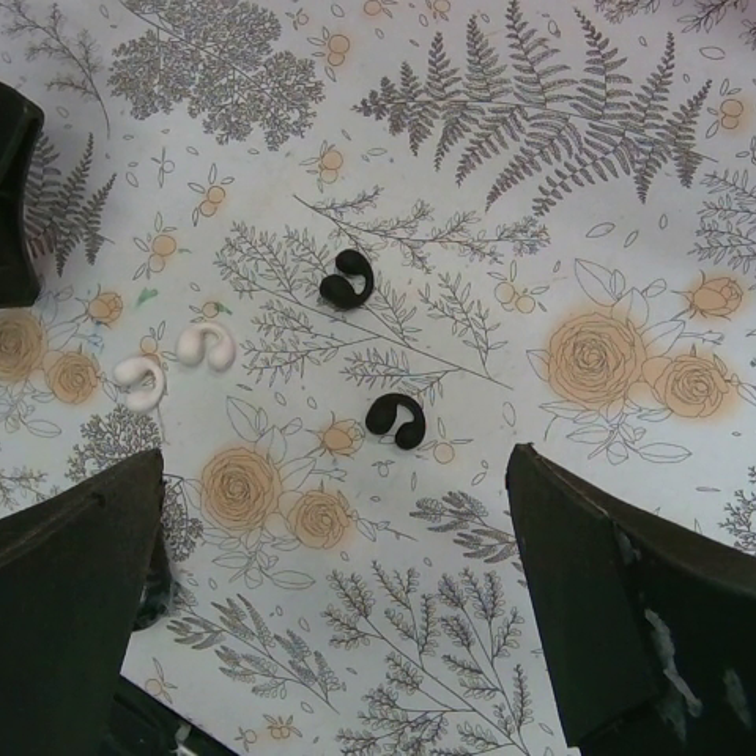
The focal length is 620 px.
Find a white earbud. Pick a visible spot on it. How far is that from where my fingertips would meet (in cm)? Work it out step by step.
Where the fingertips would meet: at (334, 464), depth ~ 14.9 cm
White earbud: at (191, 347), depth ~ 29.6 cm
Forward = object depth - fingertip depth = 29.6 - 14.9 = 14.7 cm
Right of the fingertips ~ -7.0 cm
Down from the fingertips ~ -3.7 cm
Distance = sqrt(forward**2 + right**2 + down**2) = sqrt(14.7**2 + (-7.0)**2 + (-3.7)**2) = 16.7 cm
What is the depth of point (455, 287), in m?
0.283
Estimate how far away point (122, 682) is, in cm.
30.1
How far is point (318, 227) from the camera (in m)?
0.298
